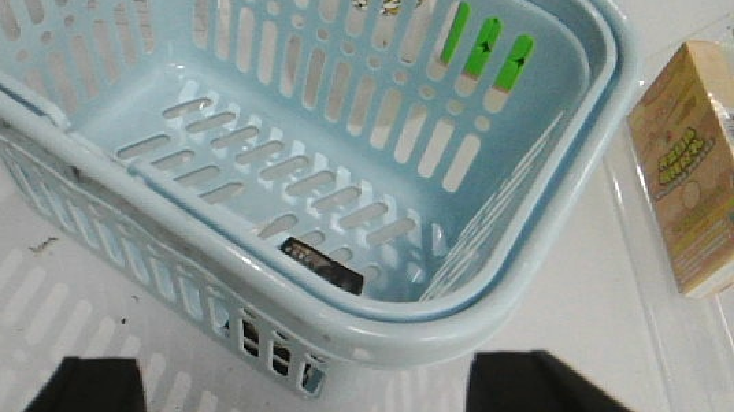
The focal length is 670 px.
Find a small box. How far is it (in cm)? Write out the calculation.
Position in the image: (681, 122)
Edge pixels: (681, 47), (681, 290)
Size in pixels = 290 - 47 = 243 px
Real size ≈ 16.6 cm
Depth = focal length * real size / size in pixels = 670 * 16.6 / 243 = 45.8 cm
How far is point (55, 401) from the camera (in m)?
0.098
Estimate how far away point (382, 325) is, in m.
0.219
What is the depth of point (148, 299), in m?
0.417
